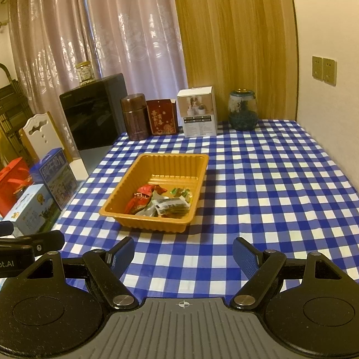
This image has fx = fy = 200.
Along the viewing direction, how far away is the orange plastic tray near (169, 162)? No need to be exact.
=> That's 24 in.
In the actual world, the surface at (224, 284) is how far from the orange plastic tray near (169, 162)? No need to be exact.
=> approx 15 in
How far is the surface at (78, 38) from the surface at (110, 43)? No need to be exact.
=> Around 13 in, point to point.
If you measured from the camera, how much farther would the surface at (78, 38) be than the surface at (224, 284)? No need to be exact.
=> Estimated 41 in.
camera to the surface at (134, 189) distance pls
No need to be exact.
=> I'd say 22 in.
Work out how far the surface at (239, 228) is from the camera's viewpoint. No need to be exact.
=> The camera is 17 in from the surface at (239, 228).
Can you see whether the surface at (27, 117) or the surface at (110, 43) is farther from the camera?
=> The surface at (27, 117) sits farther back.
